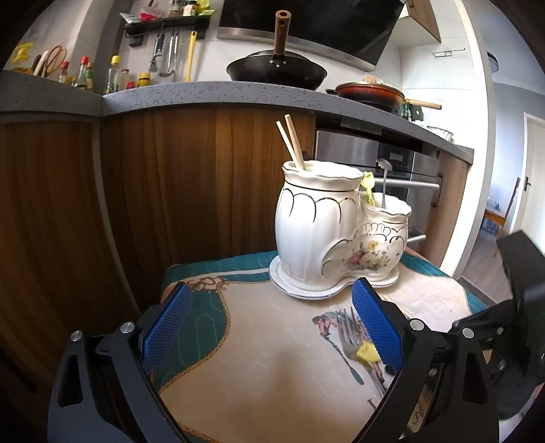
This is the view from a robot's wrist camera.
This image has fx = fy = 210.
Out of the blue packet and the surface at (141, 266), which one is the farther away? I'd need a view that shows the blue packet, and this one doesn't.
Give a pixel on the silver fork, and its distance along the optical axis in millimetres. (351, 336), 189 mm
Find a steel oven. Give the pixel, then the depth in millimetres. (402, 167), 562 mm
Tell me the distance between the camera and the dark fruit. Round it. I can't find the dark fruit in this picture.
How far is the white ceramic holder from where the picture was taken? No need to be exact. approximately 188 mm
